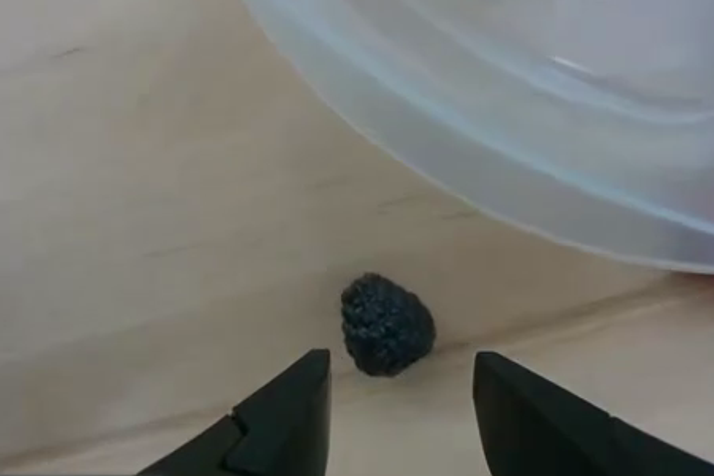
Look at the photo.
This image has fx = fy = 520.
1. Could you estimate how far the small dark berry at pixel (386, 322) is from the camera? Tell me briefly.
Roughly 14.0 cm from the viewpoint.
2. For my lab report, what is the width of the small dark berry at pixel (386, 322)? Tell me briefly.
About 2.5 cm, judging by the image.
